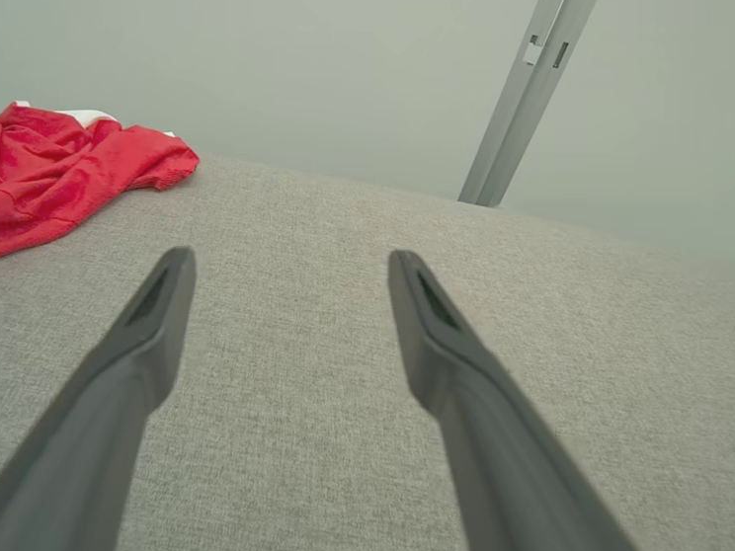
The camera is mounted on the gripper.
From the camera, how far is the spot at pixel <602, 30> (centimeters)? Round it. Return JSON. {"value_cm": 69}
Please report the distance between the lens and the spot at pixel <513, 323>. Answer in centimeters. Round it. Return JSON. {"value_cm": 33}
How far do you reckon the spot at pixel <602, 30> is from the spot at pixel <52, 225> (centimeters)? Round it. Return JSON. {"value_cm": 73}
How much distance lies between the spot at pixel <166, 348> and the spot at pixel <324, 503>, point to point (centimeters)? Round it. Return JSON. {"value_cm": 15}
